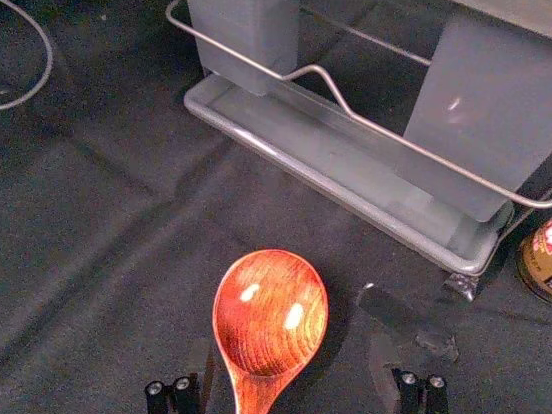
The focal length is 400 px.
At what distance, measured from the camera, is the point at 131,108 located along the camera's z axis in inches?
12.06

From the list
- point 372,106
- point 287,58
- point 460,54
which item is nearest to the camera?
point 460,54

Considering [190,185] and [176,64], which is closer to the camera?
[190,185]

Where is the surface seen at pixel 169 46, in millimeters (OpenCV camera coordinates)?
(-95, -143, 345)

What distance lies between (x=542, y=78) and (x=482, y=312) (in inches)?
5.49

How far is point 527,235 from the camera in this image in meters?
0.253

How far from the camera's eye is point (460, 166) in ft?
0.639

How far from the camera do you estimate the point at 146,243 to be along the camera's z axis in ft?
0.816

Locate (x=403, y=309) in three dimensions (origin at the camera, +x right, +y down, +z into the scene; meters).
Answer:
(0.074, 0.059, 0.230)

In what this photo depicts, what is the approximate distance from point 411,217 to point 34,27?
0.367 metres

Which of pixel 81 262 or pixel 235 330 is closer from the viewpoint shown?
pixel 235 330

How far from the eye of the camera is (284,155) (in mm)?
271

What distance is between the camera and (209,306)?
0.230 meters

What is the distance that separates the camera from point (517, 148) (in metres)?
0.169

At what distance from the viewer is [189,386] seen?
126 millimetres

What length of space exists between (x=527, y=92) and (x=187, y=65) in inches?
10.29

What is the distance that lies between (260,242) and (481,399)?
147mm

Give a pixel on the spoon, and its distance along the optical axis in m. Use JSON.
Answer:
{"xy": [271, 313], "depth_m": 0.206}
